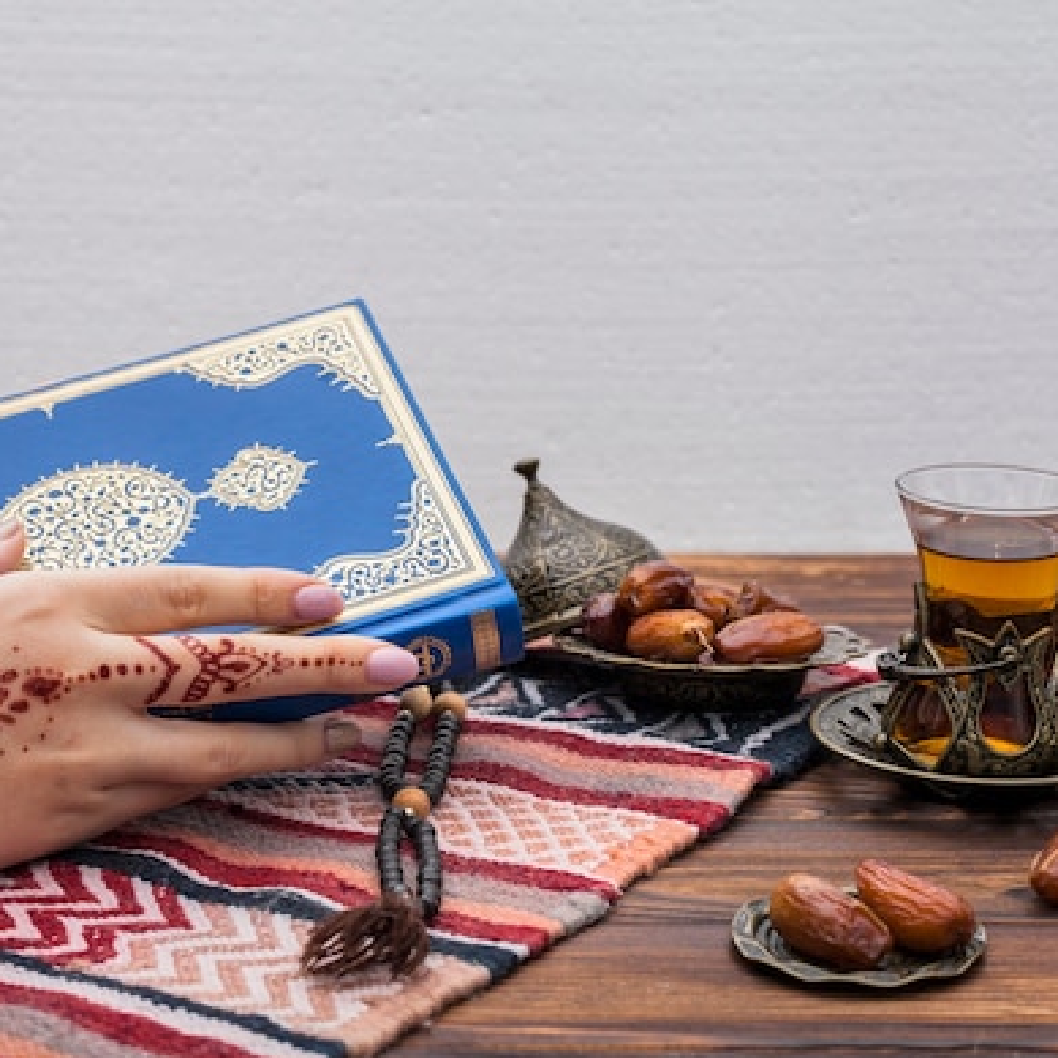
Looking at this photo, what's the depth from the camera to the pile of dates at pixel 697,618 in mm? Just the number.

979

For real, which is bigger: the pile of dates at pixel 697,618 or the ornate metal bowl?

ornate metal bowl

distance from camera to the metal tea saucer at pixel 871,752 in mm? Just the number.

917

